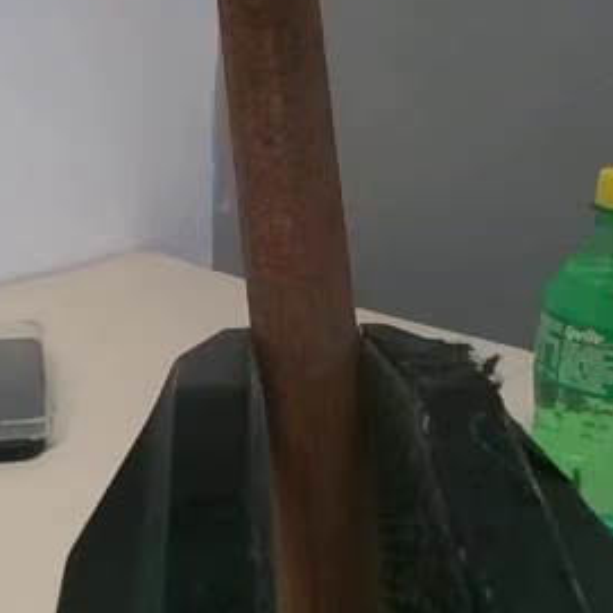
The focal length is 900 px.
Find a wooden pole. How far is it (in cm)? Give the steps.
Pixel: (281, 114)
Opposite edges: (252, 312), (351, 301)
Size in the image = sqrt((351 - 252)**2 + (312 - 301)**2) = 100 px
Physical size ~ 1.1 cm
Depth = focal length * physical size / size in the image = 900 * 1.1 / 100 = 9.9 cm
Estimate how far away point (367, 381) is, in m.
0.093
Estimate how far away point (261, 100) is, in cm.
9.9
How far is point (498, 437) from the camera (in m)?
0.072
